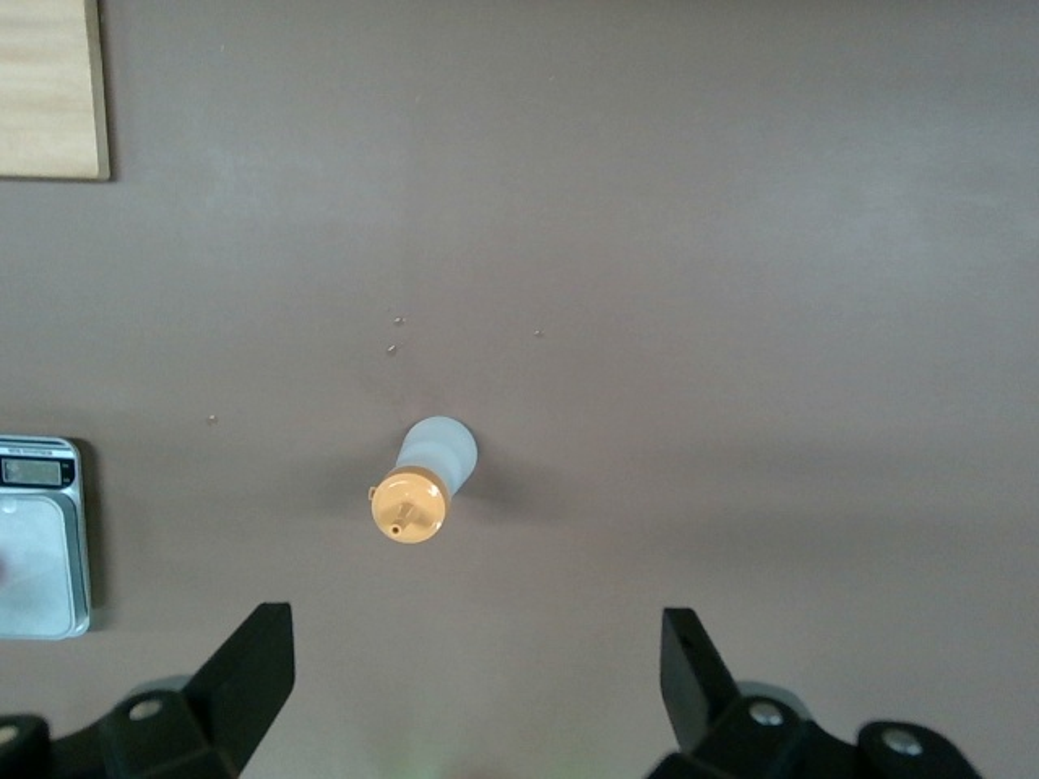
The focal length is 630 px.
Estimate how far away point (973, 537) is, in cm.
60.9
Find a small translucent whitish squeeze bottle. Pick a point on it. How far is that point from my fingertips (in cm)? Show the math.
Where the fingertips would meet: pixel (482, 620), depth ≈ 16.4 cm
Small translucent whitish squeeze bottle: pixel (416, 490), depth ≈ 43.4 cm
Forward = object depth - fingertip depth = 43.4 - 16.4 = 27.0 cm
Right of the fingertips ≈ -6.3 cm
Down from the fingertips ≈ 0.8 cm
Distance = √(forward² + right² + down²) = √(27.0² + (-6.3)² + 0.8²) = 27.7 cm
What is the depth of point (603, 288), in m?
0.574
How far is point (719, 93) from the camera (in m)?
0.544
